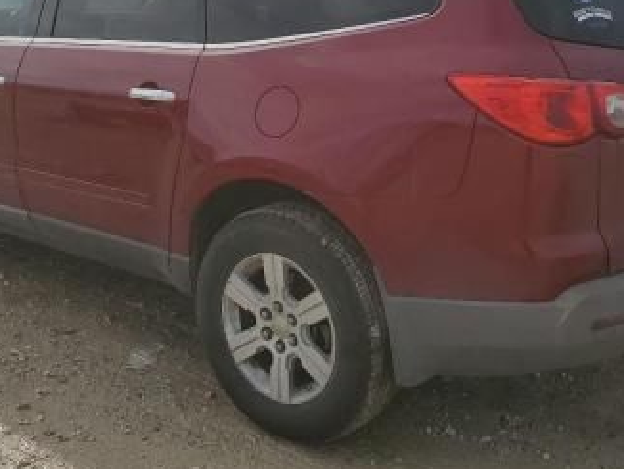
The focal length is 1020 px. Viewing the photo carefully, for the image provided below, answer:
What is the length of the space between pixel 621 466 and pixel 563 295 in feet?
2.72

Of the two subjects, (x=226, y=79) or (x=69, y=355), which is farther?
(x=69, y=355)

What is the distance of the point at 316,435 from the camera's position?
11.1 ft

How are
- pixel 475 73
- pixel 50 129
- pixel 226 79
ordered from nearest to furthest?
pixel 475 73
pixel 226 79
pixel 50 129

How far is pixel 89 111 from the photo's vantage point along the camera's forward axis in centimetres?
385

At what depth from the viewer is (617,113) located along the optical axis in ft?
9.43

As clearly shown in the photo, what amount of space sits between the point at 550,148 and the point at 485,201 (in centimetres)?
23

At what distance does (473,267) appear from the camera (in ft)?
9.64

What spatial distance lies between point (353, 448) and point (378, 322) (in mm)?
563

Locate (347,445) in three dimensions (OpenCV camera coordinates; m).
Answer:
(0.12, 0.71, 3.50)

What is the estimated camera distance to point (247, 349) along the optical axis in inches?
138

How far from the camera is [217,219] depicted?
3.59m

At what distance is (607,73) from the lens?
2.89 m

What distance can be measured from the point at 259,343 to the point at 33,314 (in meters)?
1.54

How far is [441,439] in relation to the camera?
11.7ft

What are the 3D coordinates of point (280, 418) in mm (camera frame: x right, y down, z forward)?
(-106, 609, 3438)

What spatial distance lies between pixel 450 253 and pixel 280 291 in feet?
2.14

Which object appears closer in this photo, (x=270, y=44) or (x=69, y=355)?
(x=270, y=44)

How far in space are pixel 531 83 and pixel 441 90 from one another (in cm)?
25

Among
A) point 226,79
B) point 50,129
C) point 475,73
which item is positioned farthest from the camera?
point 50,129

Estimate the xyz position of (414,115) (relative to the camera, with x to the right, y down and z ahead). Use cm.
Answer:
(30, -34, 293)

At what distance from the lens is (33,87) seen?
4093mm
